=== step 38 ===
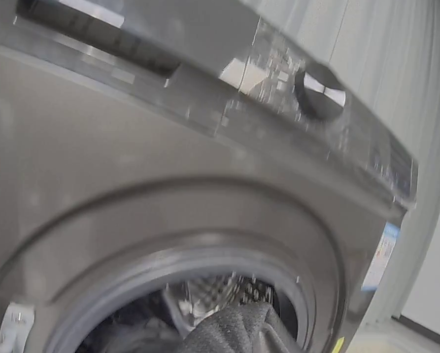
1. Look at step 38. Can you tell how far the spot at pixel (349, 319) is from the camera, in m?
0.350 meters
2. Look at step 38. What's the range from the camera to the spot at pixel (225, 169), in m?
0.211 meters
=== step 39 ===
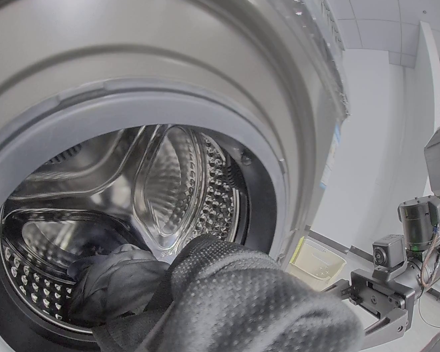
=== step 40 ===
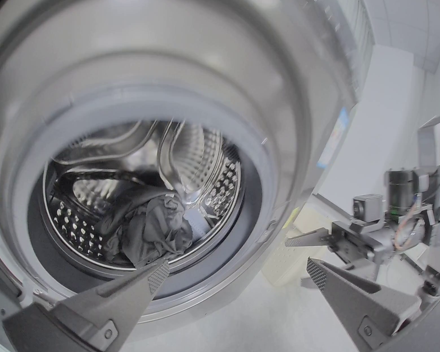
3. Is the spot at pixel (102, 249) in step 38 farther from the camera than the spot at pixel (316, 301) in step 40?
no
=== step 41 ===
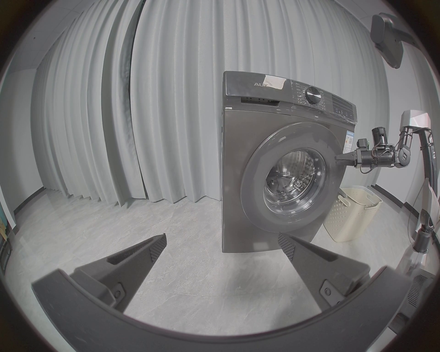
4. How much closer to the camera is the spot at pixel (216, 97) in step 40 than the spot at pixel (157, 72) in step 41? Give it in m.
0.527 meters
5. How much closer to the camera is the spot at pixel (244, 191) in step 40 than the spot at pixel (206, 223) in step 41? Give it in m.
0.616 meters
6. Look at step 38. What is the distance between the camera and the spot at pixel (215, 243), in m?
0.226 meters
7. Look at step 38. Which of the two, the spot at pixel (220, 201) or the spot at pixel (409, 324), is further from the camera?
the spot at pixel (409, 324)
